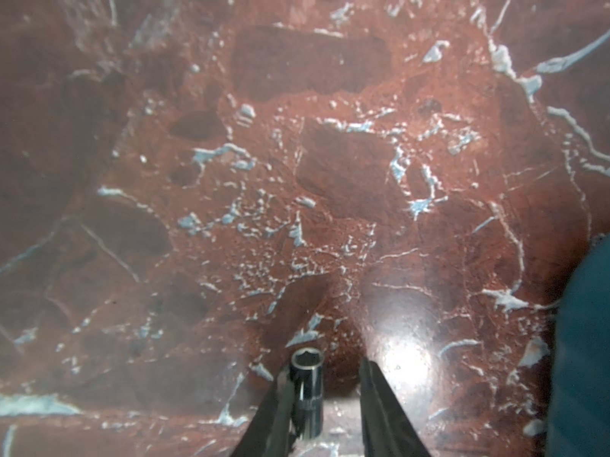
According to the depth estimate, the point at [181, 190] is 92 mm from the camera.
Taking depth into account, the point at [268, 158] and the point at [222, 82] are 27 mm apart.
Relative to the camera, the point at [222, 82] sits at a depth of 88 mm.
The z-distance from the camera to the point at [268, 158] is 90 mm.
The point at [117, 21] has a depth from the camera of 87 mm.
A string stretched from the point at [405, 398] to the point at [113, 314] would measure 113 mm.
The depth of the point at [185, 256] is 95 mm.
